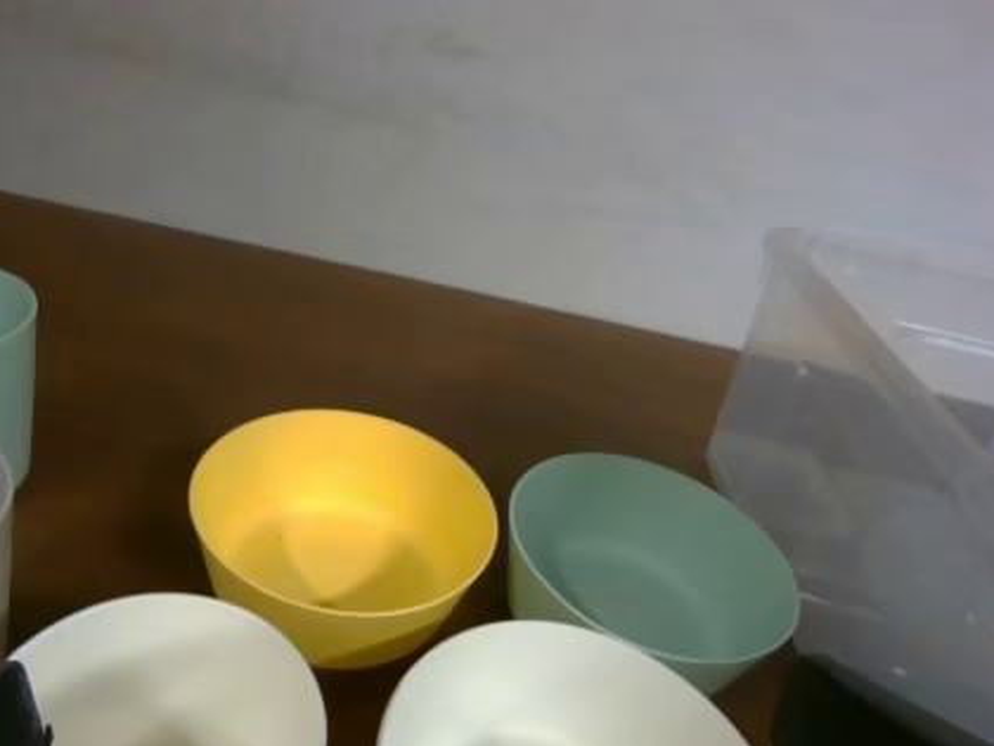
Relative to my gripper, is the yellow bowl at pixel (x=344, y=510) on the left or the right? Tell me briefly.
Left, that's it.
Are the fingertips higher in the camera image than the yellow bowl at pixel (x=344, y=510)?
No.
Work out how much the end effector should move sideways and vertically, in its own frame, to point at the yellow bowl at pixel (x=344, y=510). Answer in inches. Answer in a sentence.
You'd move 1.3 inches to the left and 4.7 inches down.
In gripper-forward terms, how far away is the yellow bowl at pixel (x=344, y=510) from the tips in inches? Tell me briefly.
Estimated 9.3 inches.
